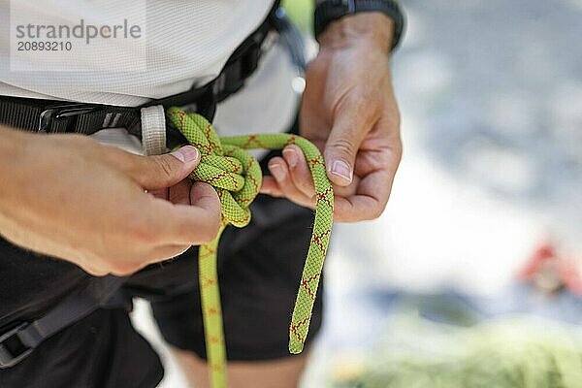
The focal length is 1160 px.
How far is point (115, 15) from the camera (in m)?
0.71
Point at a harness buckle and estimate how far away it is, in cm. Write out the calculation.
Position in the image: (62, 113)
Endpoints: (39, 121), (99, 108)
Span in pixels = √((99 − 39)² + (121 − 108)²) = 61 px
True span ≈ 3.8 cm
Depth = focal length × true span / span in pixels = 1160 × 3.8 / 61 = 72.3 cm
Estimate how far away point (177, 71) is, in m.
0.75
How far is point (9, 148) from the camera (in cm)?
60.0
